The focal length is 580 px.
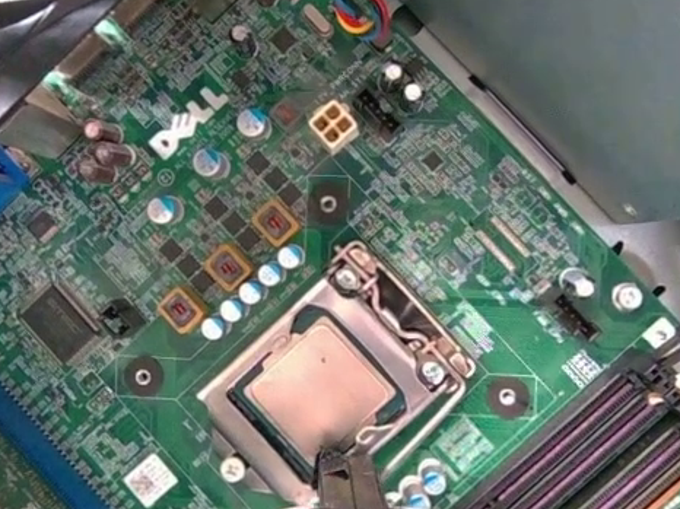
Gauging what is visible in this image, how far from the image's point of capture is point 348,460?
0.495ft

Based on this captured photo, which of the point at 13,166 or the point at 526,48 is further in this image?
the point at 13,166

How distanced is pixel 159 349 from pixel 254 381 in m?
0.031

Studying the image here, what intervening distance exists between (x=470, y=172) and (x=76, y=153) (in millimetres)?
117

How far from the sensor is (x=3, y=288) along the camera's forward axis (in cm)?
17.1

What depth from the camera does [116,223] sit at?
17.0 centimetres

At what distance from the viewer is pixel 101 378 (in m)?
0.170

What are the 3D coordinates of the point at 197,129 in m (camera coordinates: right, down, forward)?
(-0.042, -0.037, 0.170)

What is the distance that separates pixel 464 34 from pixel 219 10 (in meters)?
0.071

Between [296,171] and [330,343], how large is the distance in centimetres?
5.1

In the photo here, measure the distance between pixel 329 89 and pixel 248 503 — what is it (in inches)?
4.90

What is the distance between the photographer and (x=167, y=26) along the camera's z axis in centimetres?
17.0

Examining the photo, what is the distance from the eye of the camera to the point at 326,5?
16.9 cm

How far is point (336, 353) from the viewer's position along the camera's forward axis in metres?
0.163

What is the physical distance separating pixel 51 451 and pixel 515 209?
154 mm

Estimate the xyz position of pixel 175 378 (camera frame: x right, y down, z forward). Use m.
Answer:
(-0.049, 0.037, 0.170)

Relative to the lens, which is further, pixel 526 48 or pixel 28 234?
pixel 28 234

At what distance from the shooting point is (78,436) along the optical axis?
0.170 meters

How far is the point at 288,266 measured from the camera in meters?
0.161

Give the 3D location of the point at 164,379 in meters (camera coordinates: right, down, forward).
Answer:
(-0.053, 0.037, 0.170)

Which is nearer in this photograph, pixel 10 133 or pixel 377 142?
pixel 10 133
